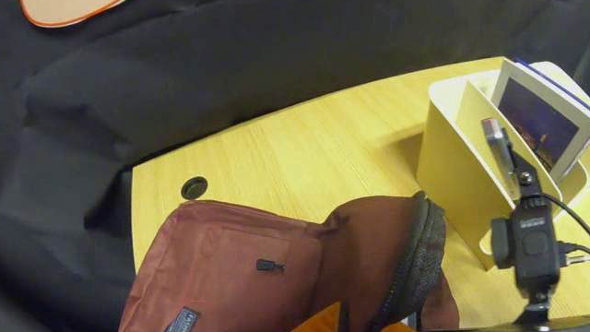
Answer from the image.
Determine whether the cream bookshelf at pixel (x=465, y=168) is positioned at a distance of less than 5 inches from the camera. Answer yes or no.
no

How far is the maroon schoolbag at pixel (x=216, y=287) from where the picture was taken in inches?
12.8

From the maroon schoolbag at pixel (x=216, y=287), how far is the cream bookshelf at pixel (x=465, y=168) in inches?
14.2

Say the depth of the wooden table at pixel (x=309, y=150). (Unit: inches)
22.6

